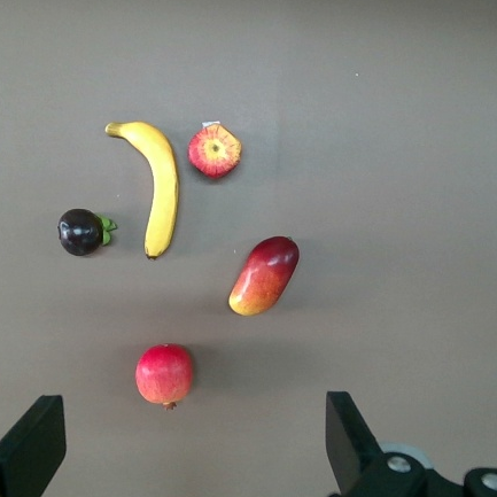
Q: If the end effector should aim straight at the dark mangosteen located at (83,233), what in-plane move is needed? Roughly is fine.
A: The offset is 175 mm left and 29 mm up.
Q: Tell me the sideways distance I'd have to cover to line up with the red-and-dark mango located at (264,277). Roughly is fine.
A: Close to 59 mm right.
Q: How far should I advance the hand so its fingertips are level with the dark mangosteen located at (83,233)? Roughly is fine.
A: Something like 413 mm.
Q: Is the gripper currently to the right of the red pomegranate located at (163,374), so that it must move left?
A: Yes
Q: How far are you from the apple located at (215,152)? Measure from the fingertips. Roughly is fine.
A: 434 mm.
Q: i need the depth for the red-and-dark mango located at (264,277)
Roughly is fine.
A: That's 580 mm.
